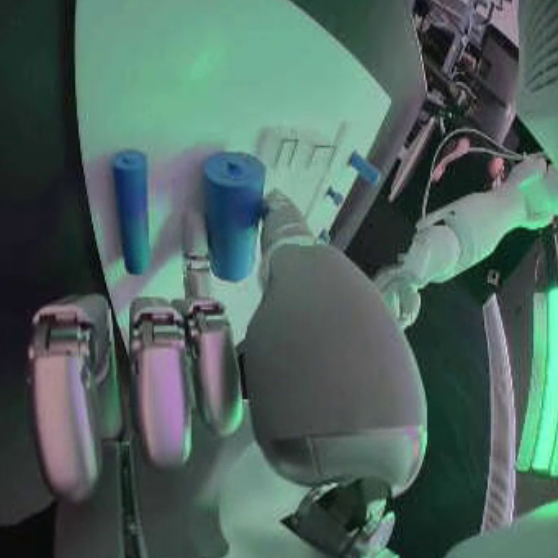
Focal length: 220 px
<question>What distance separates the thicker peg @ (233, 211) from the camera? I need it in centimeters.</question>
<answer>roughly 11.1 cm</answer>
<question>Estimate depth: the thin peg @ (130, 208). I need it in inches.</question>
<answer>roughly 2.9 in</answer>
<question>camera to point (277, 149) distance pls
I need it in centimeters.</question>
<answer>roughly 13.7 cm</answer>
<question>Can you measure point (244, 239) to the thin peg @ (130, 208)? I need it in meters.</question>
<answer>roughly 0.066 m</answer>
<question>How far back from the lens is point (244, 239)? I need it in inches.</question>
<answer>roughly 4.9 in</answer>
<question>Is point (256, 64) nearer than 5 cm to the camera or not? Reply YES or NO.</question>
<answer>NO</answer>
